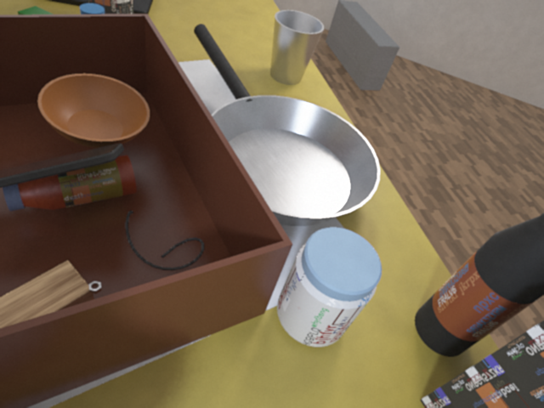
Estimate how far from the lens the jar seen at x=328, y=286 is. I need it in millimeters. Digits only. 317
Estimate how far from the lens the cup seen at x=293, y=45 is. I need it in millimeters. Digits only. 650
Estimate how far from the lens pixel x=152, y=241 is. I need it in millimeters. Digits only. 429
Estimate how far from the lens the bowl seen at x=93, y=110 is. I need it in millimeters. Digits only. 473
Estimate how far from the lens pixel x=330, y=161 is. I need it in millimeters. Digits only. 583
